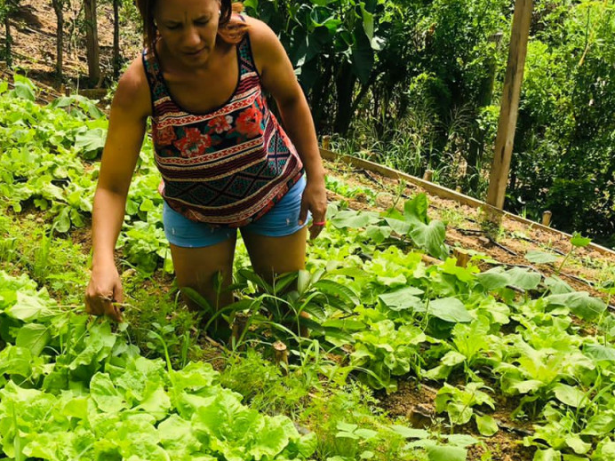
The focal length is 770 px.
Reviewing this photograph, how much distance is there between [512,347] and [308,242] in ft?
3.64

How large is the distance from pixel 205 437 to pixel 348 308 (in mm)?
1005

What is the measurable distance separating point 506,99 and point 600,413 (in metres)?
2.00

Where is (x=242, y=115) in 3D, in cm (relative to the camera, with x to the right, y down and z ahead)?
(-21, -36, 242)

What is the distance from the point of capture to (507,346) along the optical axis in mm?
2903

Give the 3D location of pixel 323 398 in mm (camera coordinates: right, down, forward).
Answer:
(43, 487, 2256)

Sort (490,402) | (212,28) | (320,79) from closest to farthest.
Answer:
(212,28) → (490,402) → (320,79)

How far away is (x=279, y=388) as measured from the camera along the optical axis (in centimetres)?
228

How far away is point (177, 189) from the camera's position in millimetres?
2538

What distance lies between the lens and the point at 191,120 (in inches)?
93.5

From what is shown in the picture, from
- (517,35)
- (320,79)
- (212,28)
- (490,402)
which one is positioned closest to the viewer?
(212,28)

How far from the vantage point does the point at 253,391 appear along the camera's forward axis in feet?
7.67

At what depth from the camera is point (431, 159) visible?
22.7 ft

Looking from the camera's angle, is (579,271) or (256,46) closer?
(256,46)

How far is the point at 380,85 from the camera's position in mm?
7655

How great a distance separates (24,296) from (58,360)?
1.19 feet

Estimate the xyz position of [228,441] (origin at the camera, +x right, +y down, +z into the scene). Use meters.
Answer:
(-0.20, 0.53, 1.93)

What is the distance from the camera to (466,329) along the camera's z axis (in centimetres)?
288

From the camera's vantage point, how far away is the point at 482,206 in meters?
4.74

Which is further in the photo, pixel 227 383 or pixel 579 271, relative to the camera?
pixel 579 271

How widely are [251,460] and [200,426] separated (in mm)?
151

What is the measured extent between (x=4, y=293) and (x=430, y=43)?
5.27 m

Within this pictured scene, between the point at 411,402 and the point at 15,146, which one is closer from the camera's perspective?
the point at 411,402
